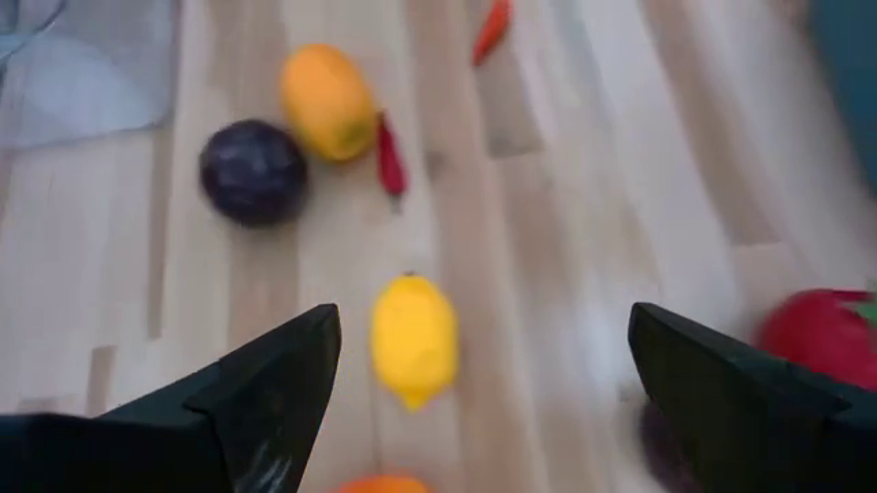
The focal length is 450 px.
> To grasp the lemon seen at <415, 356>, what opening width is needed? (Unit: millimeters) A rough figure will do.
44 mm
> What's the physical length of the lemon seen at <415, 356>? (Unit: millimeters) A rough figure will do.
70 mm
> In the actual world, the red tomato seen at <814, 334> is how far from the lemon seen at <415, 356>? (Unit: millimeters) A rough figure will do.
182 mm
